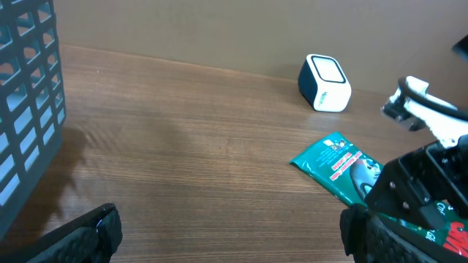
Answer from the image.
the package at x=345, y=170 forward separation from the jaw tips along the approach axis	23.8 cm
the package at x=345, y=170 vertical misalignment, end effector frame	down by 14.6 cm
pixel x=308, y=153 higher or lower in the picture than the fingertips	higher
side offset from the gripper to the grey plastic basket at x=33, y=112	left by 19.6 cm
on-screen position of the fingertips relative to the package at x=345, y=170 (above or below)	below
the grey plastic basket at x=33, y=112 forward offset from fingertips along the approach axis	14.3 cm
